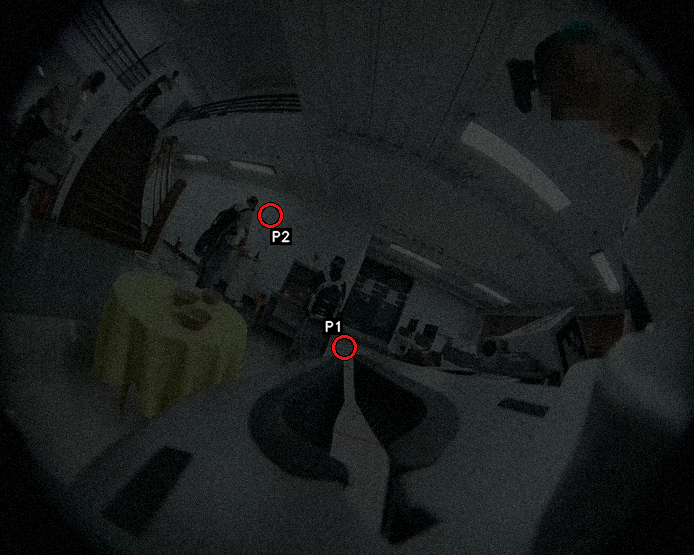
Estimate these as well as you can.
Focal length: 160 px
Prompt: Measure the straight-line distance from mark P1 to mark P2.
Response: Going straight from mark P1 to mark P2 covers 3.17 metres.

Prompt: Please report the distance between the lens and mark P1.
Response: Along the camera's viewing axis, mark P1 is 3.47 metres out.

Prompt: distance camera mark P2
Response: Seen from the camera, mark P2 lies at a depth of 2.90 metres.

